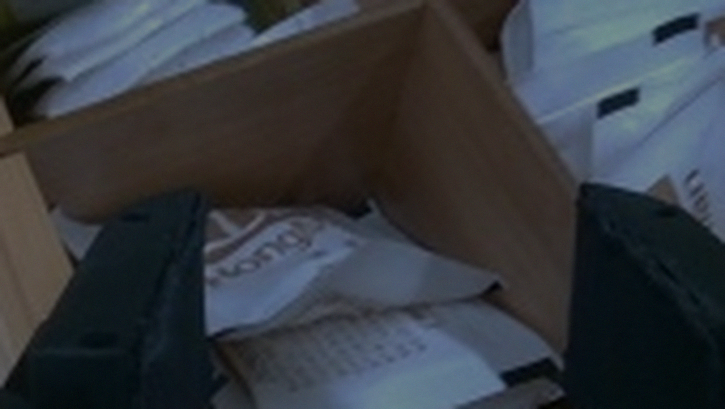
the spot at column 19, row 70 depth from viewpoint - 17.5cm
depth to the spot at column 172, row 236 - 8.9cm
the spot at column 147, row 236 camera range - 8.9cm
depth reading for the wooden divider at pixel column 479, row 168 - 15.4cm
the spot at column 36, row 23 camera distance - 18.5cm
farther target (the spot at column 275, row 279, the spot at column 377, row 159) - the spot at column 377, row 159
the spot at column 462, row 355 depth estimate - 14.5cm
